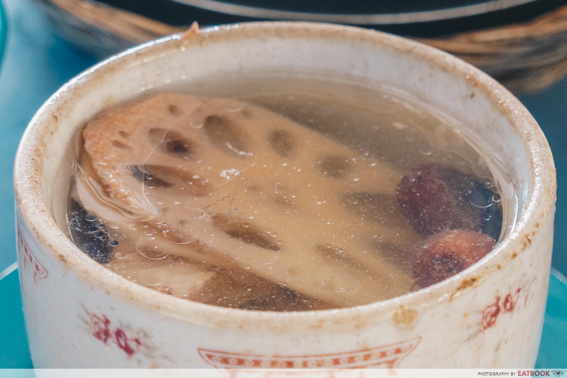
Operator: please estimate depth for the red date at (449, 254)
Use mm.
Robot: ~205 millimeters.
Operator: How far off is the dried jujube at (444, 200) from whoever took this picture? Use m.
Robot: ~0.224 meters.
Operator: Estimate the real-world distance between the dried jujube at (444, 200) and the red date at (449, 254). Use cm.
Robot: ~2.2 centimeters.
